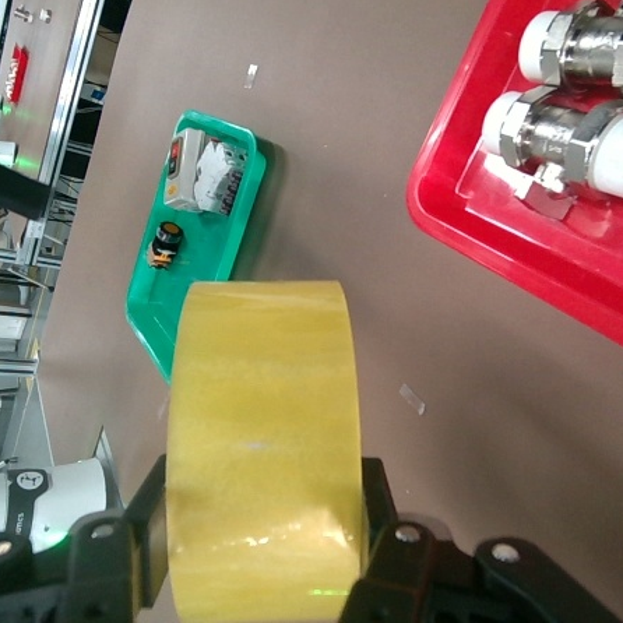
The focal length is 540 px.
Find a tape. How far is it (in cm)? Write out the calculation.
Location: (264, 449)
Endpoints: (168, 453), (359, 448)
Span in the image = sqrt((359 - 168)**2 + (453 - 448)**2) = 191 px
True span ~ 4.5 cm
Depth = focal length * true span / span in the image = 540 * 4.5 / 191 = 12.7 cm
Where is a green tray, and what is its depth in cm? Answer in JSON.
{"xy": [211, 242], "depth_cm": 70.6}
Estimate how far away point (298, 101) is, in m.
0.598
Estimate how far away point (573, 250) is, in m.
0.323
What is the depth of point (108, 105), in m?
1.234
